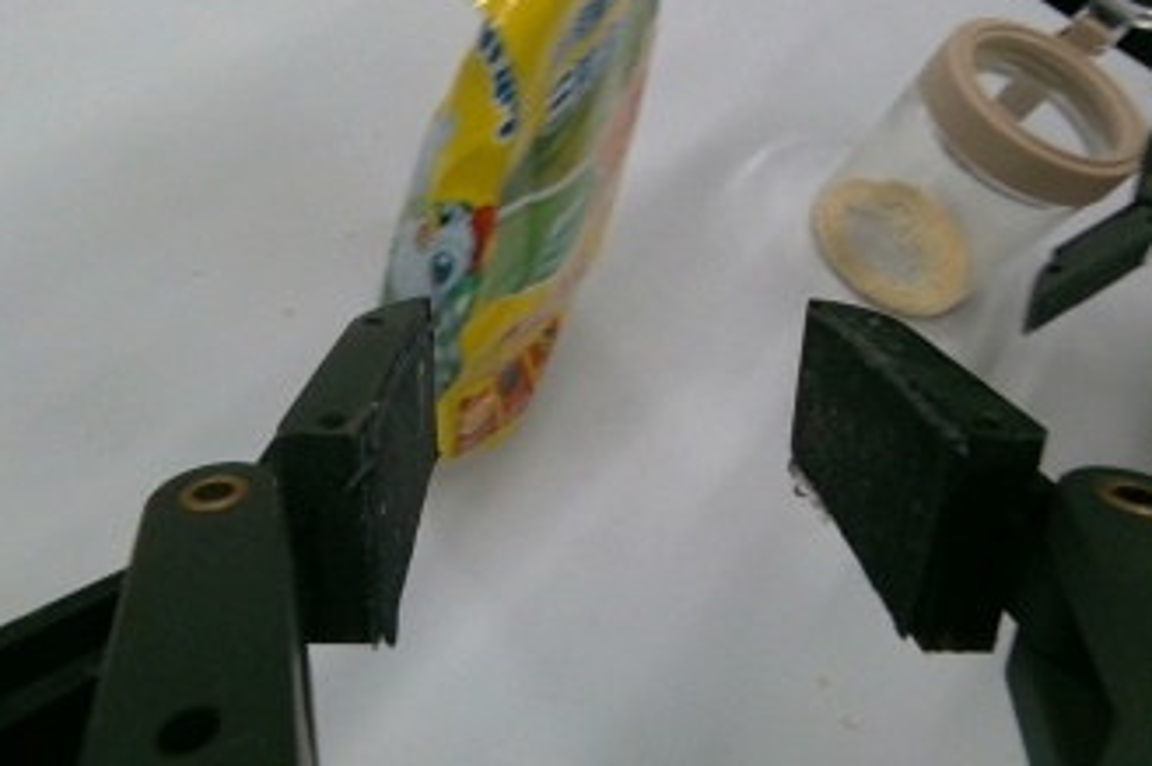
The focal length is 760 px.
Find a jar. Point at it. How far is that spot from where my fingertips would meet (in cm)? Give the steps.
Where the fingertips would meet: pixel (610, 360), depth: about 11.2 cm
Jar: pixel (1003, 145), depth: about 25.4 cm
Forward = object depth - fingertip depth = 25.4 - 11.2 = 14.2 cm
Right of the fingertips: about 14.5 cm
Down from the fingertips: about -7.0 cm
Distance = sqrt(forward^2 + right^2 + down^2) = sqrt(14.2^2 + 14.5^2 + (-7.0)^2) = 21.5 cm
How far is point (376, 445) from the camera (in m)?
0.075
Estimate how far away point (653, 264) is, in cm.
31.2
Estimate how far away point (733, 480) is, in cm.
27.2
